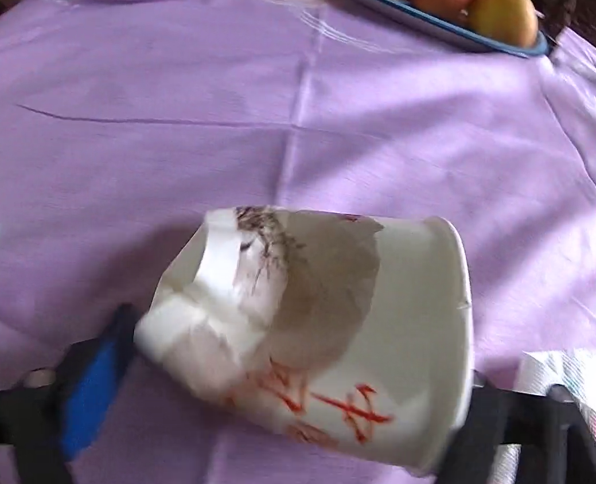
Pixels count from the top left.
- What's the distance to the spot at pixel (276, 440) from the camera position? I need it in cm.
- Around 10.2 cm
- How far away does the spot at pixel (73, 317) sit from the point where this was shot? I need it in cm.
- Around 10.9 cm
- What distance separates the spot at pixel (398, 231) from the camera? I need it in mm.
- Around 103 mm
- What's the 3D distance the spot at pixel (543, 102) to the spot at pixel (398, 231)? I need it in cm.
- Around 27.0 cm
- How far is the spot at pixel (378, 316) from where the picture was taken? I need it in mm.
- Around 89 mm
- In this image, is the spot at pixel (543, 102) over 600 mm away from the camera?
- No
